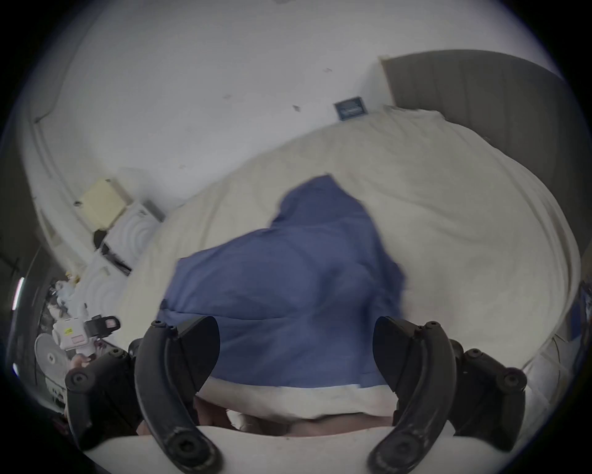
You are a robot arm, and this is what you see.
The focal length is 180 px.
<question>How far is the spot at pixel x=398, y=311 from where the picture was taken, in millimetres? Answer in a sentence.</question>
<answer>The camera sees the spot at pixel x=398, y=311 at a depth of 194 millimetres.</answer>
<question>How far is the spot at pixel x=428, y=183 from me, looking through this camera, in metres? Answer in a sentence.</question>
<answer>The camera sees the spot at pixel x=428, y=183 at a depth of 0.296 metres.</answer>
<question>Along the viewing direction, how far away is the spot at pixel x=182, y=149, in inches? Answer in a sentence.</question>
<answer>The camera is separated from the spot at pixel x=182, y=149 by 40.8 inches.</answer>
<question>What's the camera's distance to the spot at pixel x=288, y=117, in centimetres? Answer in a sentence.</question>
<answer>In camera coordinates, the spot at pixel x=288, y=117 has a depth of 92.8 centimetres.</answer>
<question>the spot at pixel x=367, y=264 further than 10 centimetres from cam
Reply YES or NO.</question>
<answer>YES</answer>
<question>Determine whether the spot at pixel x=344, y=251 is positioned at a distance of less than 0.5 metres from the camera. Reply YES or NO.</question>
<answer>YES</answer>
